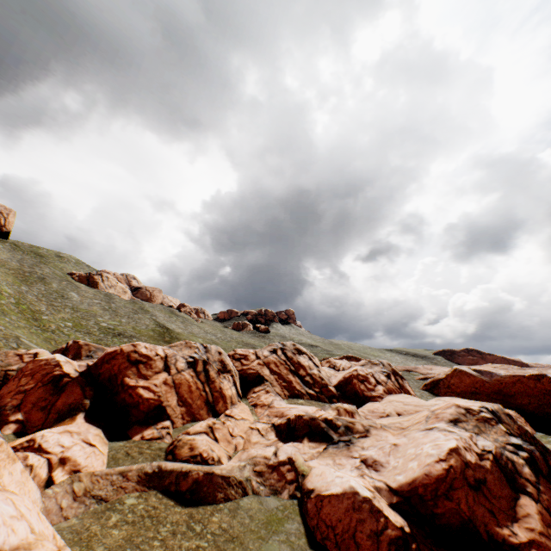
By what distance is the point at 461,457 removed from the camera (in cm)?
1584

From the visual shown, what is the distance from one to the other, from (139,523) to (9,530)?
28.6 feet

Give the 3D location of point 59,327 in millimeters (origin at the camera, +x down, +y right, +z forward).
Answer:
(8431, -34909, 44594)

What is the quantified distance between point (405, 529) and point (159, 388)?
65.9 ft

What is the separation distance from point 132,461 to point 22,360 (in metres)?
16.8

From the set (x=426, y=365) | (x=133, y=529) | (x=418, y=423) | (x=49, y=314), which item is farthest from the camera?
(x=426, y=365)

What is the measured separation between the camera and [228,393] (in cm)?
2978

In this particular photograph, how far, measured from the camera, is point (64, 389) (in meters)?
22.0

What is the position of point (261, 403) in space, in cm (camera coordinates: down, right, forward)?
(1472, -164, 3172)

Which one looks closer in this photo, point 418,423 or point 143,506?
point 143,506

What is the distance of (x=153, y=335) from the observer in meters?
54.5

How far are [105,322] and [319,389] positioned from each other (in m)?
42.6

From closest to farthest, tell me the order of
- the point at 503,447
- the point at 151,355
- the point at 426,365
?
the point at 503,447 < the point at 151,355 < the point at 426,365

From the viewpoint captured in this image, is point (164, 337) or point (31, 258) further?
point (31, 258)

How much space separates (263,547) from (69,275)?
8689 cm

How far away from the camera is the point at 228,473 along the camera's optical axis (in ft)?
57.4

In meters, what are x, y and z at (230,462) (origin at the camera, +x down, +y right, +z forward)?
(13.38, -3.23, 19.69)

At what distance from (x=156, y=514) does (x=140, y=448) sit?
261 inches

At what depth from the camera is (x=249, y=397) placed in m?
33.9

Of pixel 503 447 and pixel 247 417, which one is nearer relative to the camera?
pixel 503 447

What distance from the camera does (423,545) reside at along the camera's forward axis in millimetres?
13461

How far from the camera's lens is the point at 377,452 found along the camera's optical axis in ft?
65.8

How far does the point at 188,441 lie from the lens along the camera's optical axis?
2045cm
